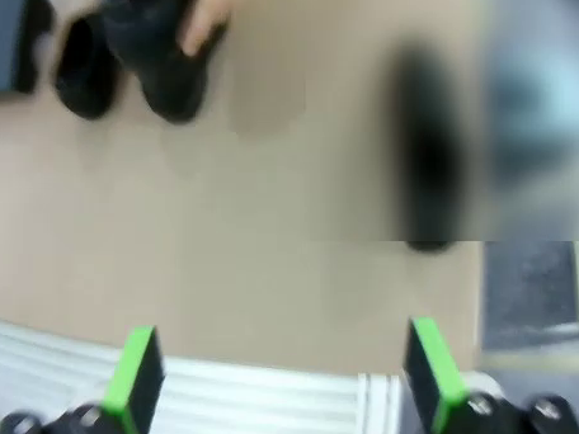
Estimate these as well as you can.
* **shallower of the lone shoe at <428, 149> and the spot at pixel <492, 366>:** The lone shoe at <428, 149>
* **further back: the spot at pixel <401, 340> or the spot at pixel <505, 338>:** The spot at pixel <505, 338>
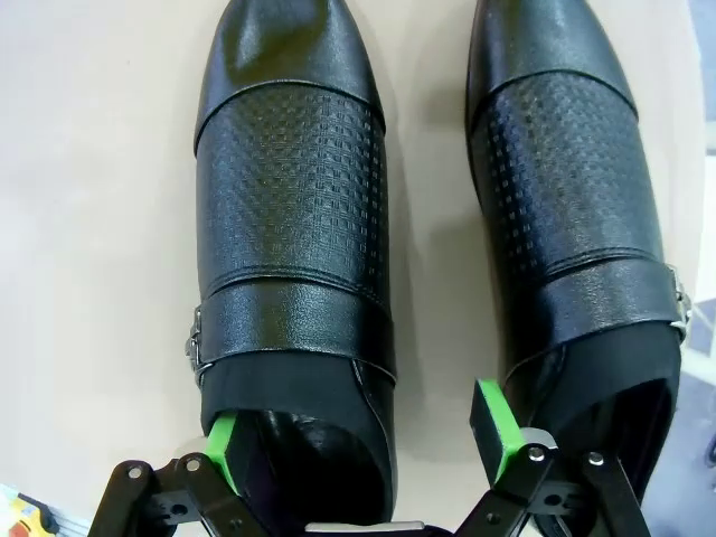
* **shallower of the spot at pixel <547, 472> and the spot at pixel <82, 207>:** The spot at pixel <547, 472>
* **further back: the spot at pixel <380, 461> or the spot at pixel <49, 145>:** The spot at pixel <49, 145>
